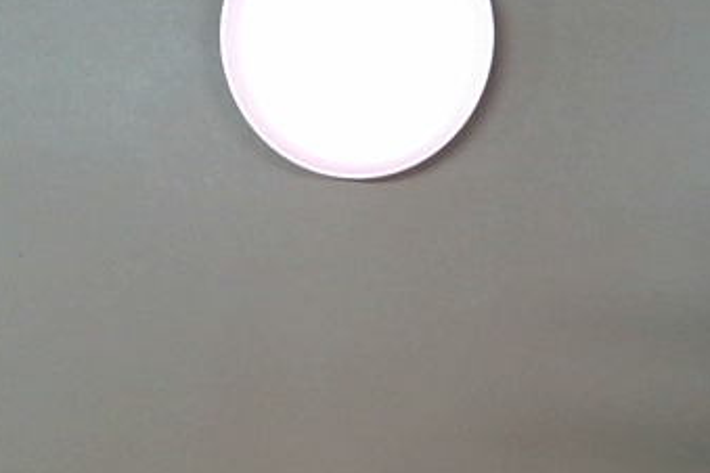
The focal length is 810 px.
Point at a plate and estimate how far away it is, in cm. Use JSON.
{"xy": [357, 17], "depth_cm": 59.5}
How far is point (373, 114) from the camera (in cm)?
60.9
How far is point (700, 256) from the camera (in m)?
0.629
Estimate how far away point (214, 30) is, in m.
0.609
